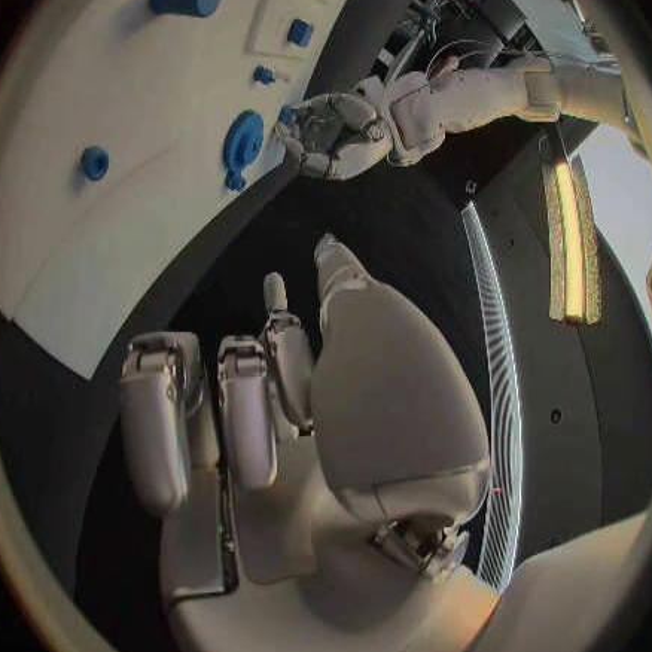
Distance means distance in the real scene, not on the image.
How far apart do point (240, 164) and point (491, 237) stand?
7.993ft

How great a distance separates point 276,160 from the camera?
0.994 ft

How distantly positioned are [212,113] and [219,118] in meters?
0.013

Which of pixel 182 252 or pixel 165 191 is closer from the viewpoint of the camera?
pixel 165 191

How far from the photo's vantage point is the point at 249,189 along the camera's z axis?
290 mm

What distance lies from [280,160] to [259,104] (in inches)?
6.28

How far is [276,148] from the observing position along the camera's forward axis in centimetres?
27.6

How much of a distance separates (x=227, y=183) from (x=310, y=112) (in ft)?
0.488

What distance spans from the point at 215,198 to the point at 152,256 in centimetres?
9.8

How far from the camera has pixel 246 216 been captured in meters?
0.343

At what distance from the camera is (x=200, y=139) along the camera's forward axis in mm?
127

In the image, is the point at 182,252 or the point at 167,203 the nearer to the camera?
the point at 167,203

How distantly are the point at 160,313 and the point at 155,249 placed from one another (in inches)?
3.83

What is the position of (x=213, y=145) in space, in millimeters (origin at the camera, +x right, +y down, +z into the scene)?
(-111, -141, 147)

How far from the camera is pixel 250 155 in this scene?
19.0 centimetres

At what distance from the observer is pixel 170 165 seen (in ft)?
0.371

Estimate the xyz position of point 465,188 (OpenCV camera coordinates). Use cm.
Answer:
(176.4, -138.7, 193.2)

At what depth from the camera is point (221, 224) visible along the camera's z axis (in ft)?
0.852

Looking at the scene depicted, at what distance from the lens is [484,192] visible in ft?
5.932

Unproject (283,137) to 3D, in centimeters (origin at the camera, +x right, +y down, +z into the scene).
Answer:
(-6.0, -21.0, 22.9)
